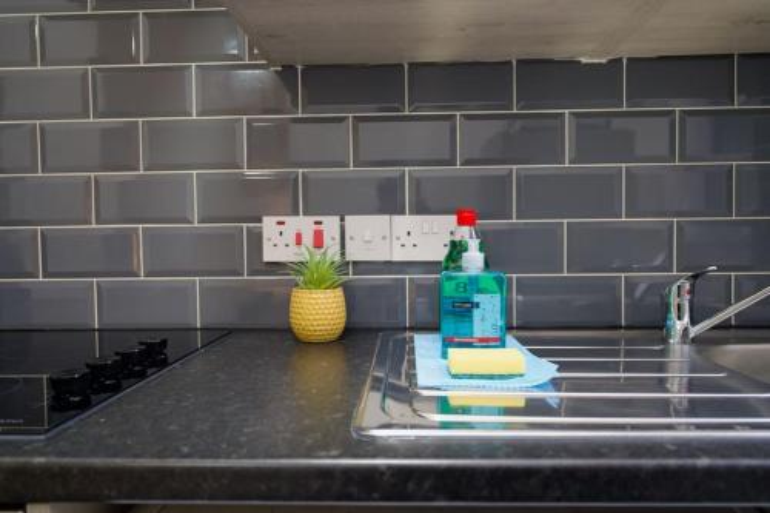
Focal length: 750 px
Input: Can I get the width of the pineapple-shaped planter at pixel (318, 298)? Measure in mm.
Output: 90 millimeters.
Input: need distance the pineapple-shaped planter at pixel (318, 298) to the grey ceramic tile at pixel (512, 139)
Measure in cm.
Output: 46.0 centimeters.
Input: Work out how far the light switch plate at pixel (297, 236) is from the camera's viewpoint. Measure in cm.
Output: 139.0 centimeters.
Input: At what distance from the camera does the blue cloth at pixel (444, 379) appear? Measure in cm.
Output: 104.2 centimeters.
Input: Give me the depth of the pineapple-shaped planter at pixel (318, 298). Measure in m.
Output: 1.282 meters.
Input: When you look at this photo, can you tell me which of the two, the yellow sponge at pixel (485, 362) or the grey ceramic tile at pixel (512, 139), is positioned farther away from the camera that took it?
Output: The grey ceramic tile.
